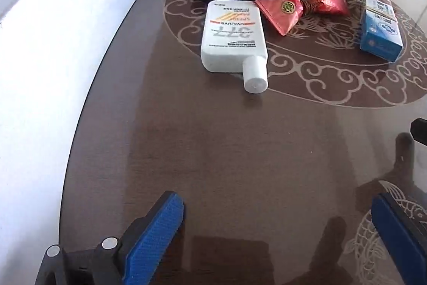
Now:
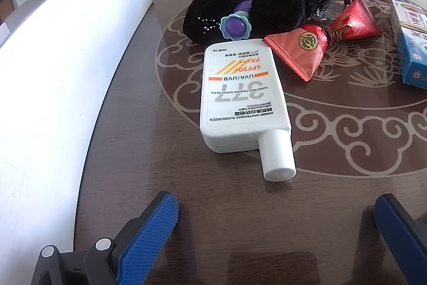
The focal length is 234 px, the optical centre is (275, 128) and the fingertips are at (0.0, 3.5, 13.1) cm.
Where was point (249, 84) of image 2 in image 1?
[240, 28]
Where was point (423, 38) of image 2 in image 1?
[383, 20]
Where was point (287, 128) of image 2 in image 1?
[265, 57]
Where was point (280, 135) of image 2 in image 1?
[259, 59]
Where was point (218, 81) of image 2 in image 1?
[216, 24]
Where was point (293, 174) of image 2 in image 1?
[265, 87]
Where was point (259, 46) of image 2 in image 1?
[250, 6]
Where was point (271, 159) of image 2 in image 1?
[251, 72]
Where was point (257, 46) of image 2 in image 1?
[248, 5]
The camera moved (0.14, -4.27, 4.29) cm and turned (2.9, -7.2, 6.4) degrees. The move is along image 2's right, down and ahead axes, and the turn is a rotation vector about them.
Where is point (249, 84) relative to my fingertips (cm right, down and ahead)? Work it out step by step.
Same point in image 1: (240, 28)
Lens distortion: too large to triangulate
Depth by eye ≈ 14.1 cm
Right of the camera = (x - centre x) · depth / focal length = (249 - 275) · 14.1 / 234 = -1.6 cm
Down from the camera = (y - centre y) · depth / focal length = (84 - 128) · 14.1 / 234 = -2.7 cm
From the fingertips = (right, down, depth) - fingertips = (-1.6, -2.7, 14.1) - (0.0, 3.5, 13.1) = (-1.6, -6.2, 1.0) cm
Would the fingertips close on that exact spot? no
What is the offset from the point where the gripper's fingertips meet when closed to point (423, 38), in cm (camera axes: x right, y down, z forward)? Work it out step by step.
Same point in image 1: (383, 20)
Lens distortion: too large to triangulate
Depth by eye ≈ 16.7 cm
Right of the camera ≈ 13.2 cm
Down from the camera ≈ -8.0 cm
From the fingertips = (right, down, depth) - fingertips = (13.2, -8.0, 16.7) - (0.0, 3.5, 13.1) = (13.2, -11.5, 3.6) cm
Would the fingertips close on that exact spot? no
